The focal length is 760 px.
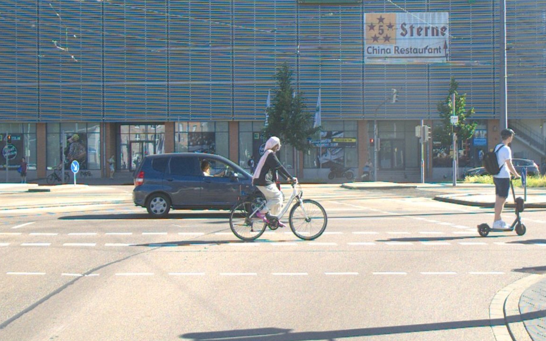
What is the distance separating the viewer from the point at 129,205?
60.1 ft

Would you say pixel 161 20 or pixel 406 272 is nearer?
pixel 406 272

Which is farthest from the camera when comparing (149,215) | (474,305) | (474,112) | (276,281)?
(474,112)

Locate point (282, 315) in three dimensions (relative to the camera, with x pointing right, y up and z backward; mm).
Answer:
(97, -1375, -7561)

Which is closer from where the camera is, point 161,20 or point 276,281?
point 276,281

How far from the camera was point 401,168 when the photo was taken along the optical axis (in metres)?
64.9

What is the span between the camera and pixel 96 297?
8.29 m

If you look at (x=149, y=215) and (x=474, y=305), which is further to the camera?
(x=149, y=215)

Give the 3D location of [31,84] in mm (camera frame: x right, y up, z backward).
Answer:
(-20049, 6794, -62919)

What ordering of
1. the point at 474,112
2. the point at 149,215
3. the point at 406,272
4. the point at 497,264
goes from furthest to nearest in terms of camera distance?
the point at 474,112, the point at 149,215, the point at 497,264, the point at 406,272

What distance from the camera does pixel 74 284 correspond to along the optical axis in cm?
921

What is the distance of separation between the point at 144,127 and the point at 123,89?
4225mm

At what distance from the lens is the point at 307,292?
28.6 ft

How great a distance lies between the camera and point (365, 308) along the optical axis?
26.1 feet

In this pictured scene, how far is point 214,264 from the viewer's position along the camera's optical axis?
35.6ft

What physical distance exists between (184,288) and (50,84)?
188 ft

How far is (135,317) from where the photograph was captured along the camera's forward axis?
728 cm

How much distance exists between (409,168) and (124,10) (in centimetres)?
2715

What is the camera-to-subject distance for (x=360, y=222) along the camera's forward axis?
1705 centimetres

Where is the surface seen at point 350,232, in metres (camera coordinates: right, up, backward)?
(1.55, -1.17, -15.19)

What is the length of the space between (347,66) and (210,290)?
5481cm

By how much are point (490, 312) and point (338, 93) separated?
55037 millimetres

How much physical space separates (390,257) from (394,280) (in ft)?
6.36
